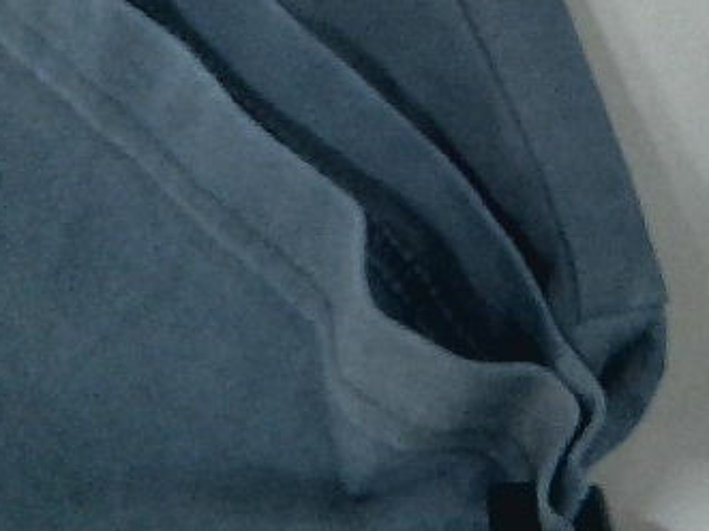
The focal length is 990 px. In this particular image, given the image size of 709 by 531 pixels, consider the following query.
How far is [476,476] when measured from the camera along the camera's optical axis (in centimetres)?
16.3

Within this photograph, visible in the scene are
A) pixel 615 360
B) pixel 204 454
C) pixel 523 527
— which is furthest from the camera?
pixel 204 454

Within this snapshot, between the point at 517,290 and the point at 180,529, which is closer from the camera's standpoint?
the point at 517,290

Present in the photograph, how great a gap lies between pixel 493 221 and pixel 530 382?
1.02 inches

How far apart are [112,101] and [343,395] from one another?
0.06 metres

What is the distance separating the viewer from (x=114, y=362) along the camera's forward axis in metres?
0.18

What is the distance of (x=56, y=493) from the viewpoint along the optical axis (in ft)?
0.60

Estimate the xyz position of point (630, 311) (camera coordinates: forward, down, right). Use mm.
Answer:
(155, 7, 44)

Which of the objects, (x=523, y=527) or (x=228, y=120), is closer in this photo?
(x=523, y=527)

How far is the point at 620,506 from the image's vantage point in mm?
166

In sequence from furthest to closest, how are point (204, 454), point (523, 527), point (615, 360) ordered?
point (204, 454)
point (615, 360)
point (523, 527)

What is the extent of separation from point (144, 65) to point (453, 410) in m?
0.08

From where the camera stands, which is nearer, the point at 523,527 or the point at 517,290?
the point at 523,527

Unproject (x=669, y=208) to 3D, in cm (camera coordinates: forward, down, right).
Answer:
(15.8, -0.9, 5.2)

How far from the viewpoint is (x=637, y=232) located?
154 millimetres

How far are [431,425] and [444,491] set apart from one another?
0.037 ft

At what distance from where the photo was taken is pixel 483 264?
0.16 m

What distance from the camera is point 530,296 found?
0.16 m

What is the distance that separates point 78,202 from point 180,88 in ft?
0.09

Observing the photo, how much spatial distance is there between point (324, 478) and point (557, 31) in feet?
0.28

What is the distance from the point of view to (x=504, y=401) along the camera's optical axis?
0.515 ft

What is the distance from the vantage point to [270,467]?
174 mm

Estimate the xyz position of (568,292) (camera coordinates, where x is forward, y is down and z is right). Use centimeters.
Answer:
(15.6, 0.4, 3.4)
